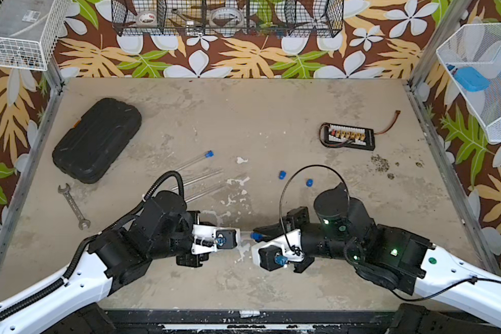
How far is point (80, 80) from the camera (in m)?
1.25
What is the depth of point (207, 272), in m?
0.85
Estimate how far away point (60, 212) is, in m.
0.96
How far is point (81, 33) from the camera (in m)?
1.12
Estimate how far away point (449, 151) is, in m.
1.11
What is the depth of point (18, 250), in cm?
88.8
